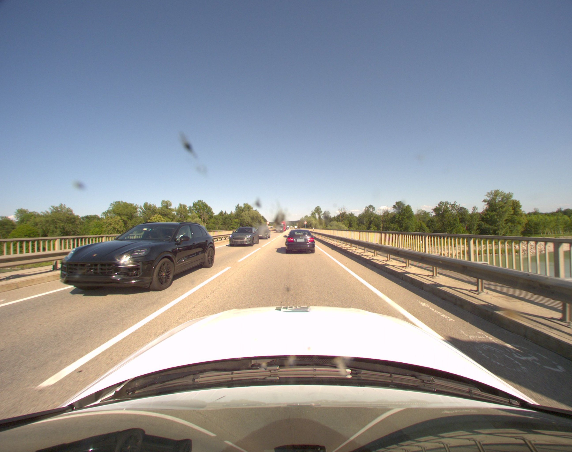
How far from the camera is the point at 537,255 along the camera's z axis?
4.29 metres

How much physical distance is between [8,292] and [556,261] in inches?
461

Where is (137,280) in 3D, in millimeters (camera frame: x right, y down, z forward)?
(-3411, 1233, 4776)

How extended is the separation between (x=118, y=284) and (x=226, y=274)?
2948 millimetres

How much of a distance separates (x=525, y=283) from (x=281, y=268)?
20.4ft

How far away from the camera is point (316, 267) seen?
8.17 metres

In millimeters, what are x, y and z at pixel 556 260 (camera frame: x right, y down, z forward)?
(4859, 637, 3902)

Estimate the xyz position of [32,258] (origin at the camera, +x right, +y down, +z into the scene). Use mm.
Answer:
(-7098, 918, 5909)

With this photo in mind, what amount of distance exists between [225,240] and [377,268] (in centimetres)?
1815

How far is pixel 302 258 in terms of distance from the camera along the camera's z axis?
10.9m

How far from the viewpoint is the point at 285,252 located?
1361cm

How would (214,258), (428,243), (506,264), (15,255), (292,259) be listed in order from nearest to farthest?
(506,264)
(15,255)
(428,243)
(214,258)
(292,259)

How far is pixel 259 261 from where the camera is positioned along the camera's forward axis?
31.6ft

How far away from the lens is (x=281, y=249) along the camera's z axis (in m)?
15.0

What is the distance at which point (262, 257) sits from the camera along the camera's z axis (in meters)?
11.2

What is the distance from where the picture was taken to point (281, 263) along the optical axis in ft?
29.6

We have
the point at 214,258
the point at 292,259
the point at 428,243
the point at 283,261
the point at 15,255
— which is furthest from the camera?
the point at 292,259

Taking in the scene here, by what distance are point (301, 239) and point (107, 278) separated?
8196 millimetres

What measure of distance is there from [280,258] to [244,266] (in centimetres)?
251

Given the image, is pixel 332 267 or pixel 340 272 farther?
pixel 332 267

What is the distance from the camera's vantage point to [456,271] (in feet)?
14.4

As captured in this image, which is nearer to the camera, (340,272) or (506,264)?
(506,264)
